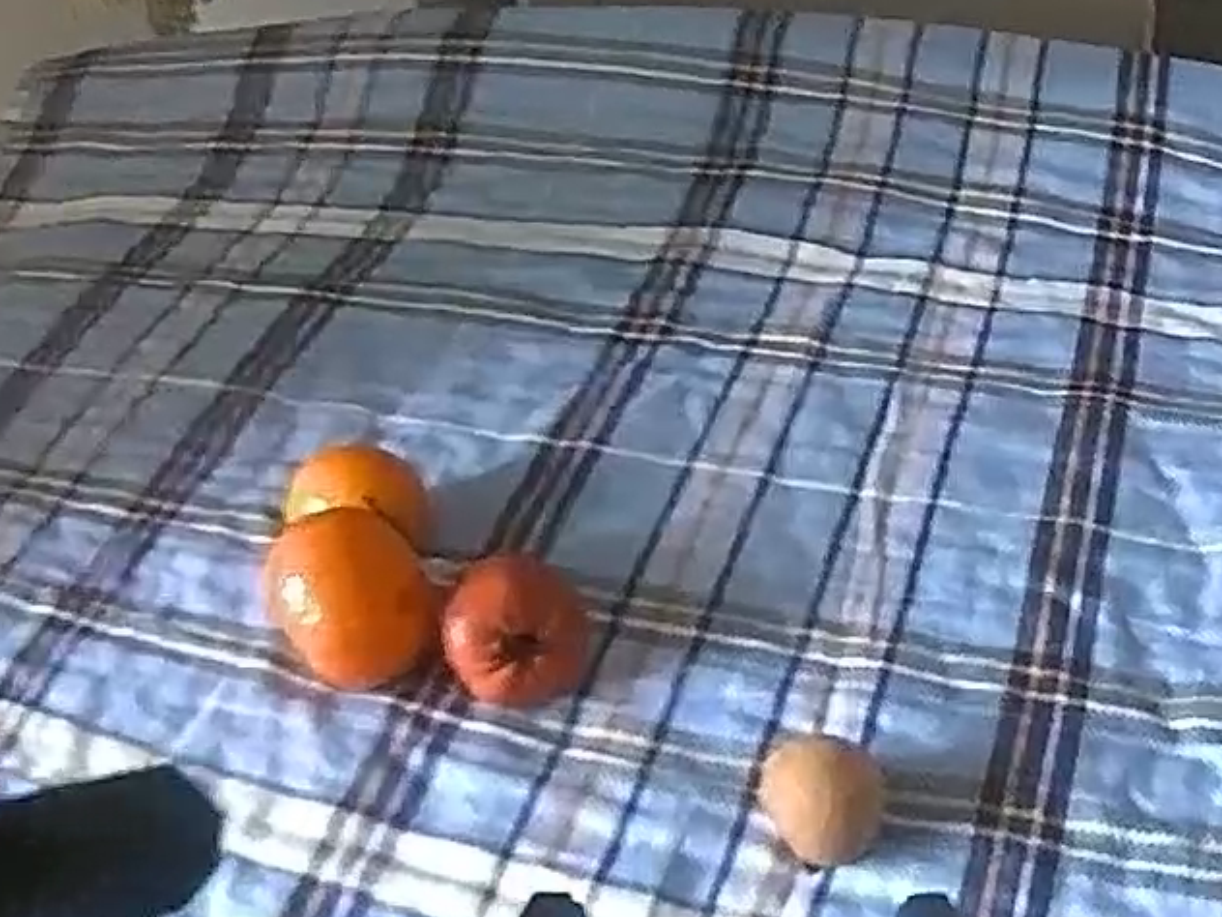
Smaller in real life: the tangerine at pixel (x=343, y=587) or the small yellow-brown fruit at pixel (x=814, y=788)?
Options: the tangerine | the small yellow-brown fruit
the small yellow-brown fruit
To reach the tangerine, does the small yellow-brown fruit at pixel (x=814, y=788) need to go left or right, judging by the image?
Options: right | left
left
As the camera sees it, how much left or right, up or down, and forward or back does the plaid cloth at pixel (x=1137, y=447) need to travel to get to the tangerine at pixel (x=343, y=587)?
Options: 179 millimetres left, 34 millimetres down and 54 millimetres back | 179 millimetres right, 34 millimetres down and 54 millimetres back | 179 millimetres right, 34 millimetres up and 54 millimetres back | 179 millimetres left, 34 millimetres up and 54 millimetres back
179 millimetres left, 34 millimetres down and 54 millimetres back
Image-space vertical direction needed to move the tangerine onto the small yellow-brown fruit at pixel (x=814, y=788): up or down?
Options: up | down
down
